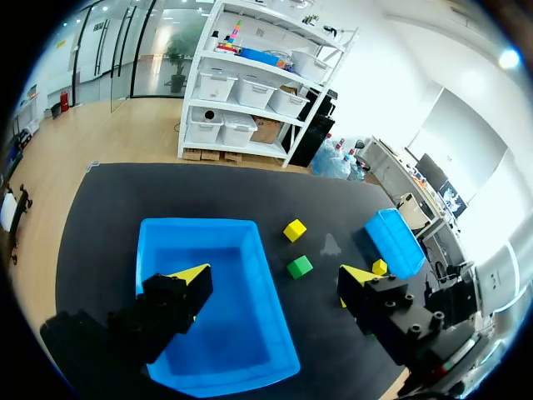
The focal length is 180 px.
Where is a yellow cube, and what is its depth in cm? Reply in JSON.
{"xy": [294, 230], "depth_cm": 34.6}
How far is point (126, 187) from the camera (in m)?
0.267
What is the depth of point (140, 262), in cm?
15.3
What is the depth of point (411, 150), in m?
2.858
